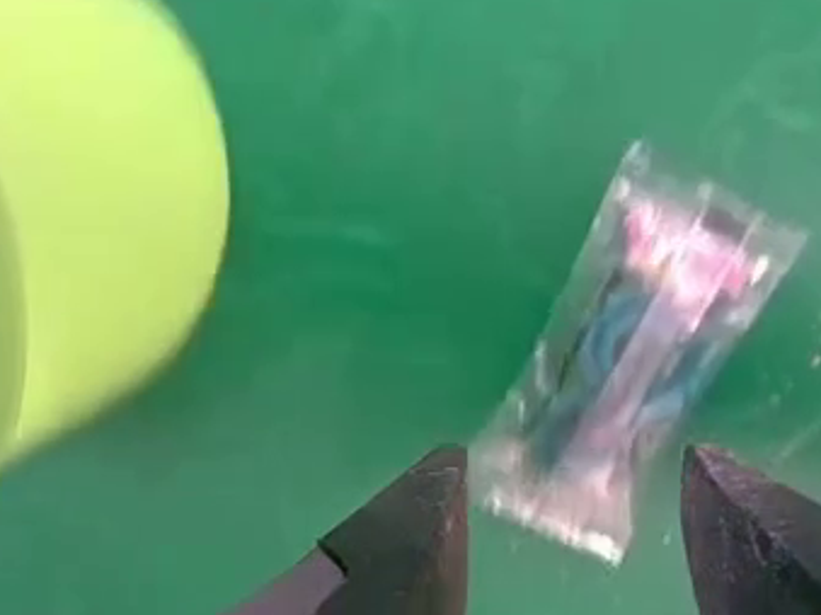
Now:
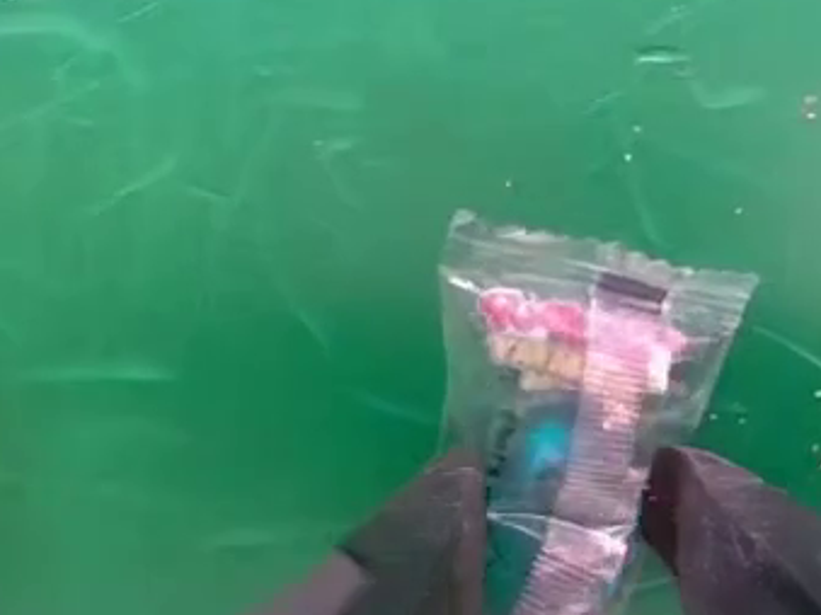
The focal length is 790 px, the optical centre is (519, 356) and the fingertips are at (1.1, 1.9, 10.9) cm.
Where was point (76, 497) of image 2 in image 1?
[296, 320]
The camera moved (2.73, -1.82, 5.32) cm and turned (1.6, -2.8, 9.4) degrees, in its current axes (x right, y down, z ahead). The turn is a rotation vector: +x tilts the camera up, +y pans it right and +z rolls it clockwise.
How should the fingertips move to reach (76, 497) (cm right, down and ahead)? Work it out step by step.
In image 1: (296, 320)
Lens distortion: small
Without the rotation = (296, 320) rotated by (-1.6, 2.8, -9.4) degrees = (336, 376)
Shift in x = 336 - 76 = 260 px
Pixels from centre = 336 - 519 = -183 px
Depth = (focal length · move right - pixels from centre · move ahead) / shift = (790 · 2.73 - (-183) · 5.32) / 260 = (2156.7 - (-973.56)) / 260 = 3130.26 / 260 = 12.0 cm
Right of the camera = (x - centre x) · depth / focal length = (76 - 519) · 12.0 / 790 = -6.7 cm
Down from the camera = (y - centre y) · depth / focal length = (497 - 356) · 12.0 / 790 = 2.1 cm
From the fingertips = (right, down, depth) - fingertips = (-6.7, 2.1, 12.0) - (1.1, 1.9, 10.9) = (-7.8, 0.2, 1.1) cm
Would closing now pinch that exact spot? no
